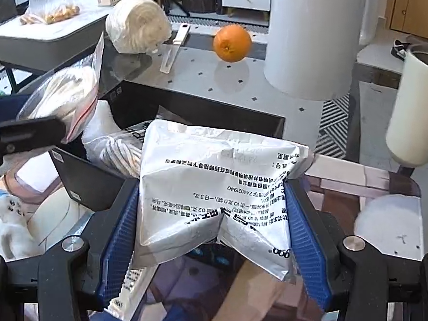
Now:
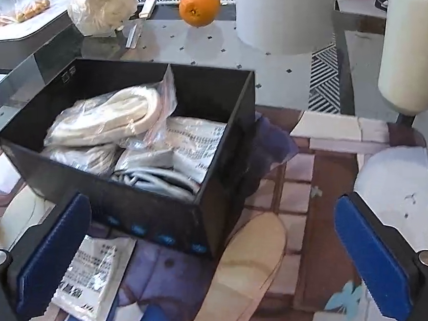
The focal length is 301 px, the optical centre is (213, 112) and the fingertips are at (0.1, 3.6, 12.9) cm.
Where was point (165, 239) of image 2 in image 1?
[194, 250]
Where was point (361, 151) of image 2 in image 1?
[364, 195]
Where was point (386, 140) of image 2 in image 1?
[386, 187]
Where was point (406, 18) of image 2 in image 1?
[417, 83]
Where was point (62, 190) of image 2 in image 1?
[102, 194]
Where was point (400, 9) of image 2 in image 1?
[413, 75]
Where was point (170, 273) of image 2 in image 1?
[194, 279]
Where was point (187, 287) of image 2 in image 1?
[207, 293]
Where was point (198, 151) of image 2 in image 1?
[229, 178]
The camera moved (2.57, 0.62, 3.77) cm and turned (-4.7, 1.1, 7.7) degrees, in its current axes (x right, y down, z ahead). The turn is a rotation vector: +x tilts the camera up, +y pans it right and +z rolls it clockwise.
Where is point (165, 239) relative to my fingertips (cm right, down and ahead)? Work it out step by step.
Match in image 1: (194, 250)
Lens distortion: too large to triangulate
Depth ≈ 18.1 cm
Right of the camera ≈ -3.1 cm
Down from the camera ≈ 8.3 cm
From the fingertips = (right, down, depth) − fingertips = (-3.1, 8.3, 18.1) − (0.1, 3.6, 12.9) = (-3.2, 4.7, 5.2) cm
Would closing now pinch that exact spot? no
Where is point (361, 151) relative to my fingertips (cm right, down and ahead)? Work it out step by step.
Match in image 1: (364, 195)
Lens distortion: too large to triangulate
Depth ≈ 23.7 cm
Right of the camera ≈ 12.9 cm
Down from the camera ≈ 3.5 cm
From the fingertips = (right, down, depth) − fingertips = (12.9, 3.5, 23.7) − (0.1, 3.6, 12.9) = (12.8, -0.1, 10.8) cm
Would closing now pinch that exact spot? no
